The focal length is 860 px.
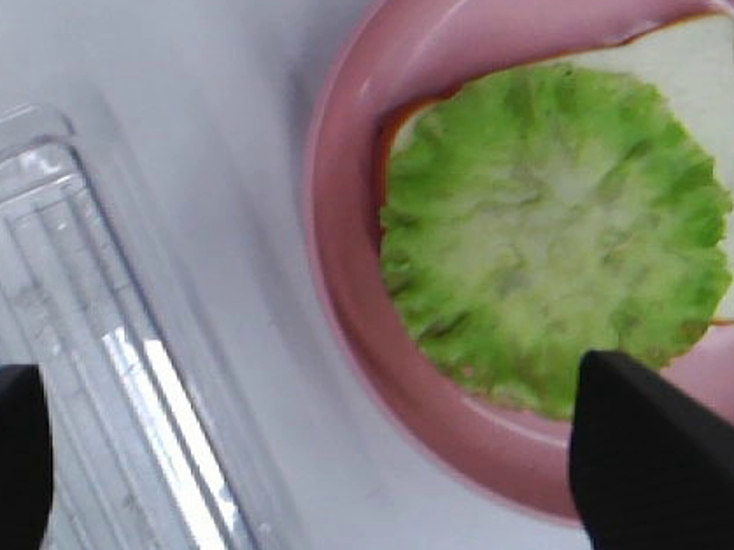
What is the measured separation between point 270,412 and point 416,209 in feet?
0.292

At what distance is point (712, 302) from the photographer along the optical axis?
0.977 ft

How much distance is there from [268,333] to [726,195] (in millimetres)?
159

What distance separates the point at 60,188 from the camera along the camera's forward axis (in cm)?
29.4

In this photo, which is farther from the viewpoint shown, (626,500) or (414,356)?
(414,356)

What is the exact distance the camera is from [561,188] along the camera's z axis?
0.288 metres

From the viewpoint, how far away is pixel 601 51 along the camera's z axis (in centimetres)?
29.1

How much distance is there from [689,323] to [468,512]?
0.100m

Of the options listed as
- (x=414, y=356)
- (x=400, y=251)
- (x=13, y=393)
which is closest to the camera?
(x=13, y=393)

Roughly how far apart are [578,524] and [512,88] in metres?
0.141

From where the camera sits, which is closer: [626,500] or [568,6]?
[626,500]

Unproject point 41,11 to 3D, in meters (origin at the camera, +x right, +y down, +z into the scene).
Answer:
(-0.115, -0.093, 0.292)

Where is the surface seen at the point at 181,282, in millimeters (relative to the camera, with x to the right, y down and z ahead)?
(-65, 3, 301)

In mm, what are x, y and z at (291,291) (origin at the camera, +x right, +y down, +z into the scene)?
(-27, 6, 307)

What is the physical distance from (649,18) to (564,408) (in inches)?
5.52

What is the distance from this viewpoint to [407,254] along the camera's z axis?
0.928 feet

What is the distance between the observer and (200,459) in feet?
1.000

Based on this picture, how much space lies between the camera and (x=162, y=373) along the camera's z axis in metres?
0.302

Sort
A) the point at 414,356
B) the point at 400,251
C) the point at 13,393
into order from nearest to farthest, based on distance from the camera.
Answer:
the point at 13,393 → the point at 400,251 → the point at 414,356

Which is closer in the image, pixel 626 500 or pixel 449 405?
pixel 626 500

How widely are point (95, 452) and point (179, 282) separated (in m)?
0.064

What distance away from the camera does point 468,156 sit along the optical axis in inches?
11.21

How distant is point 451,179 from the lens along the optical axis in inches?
11.19
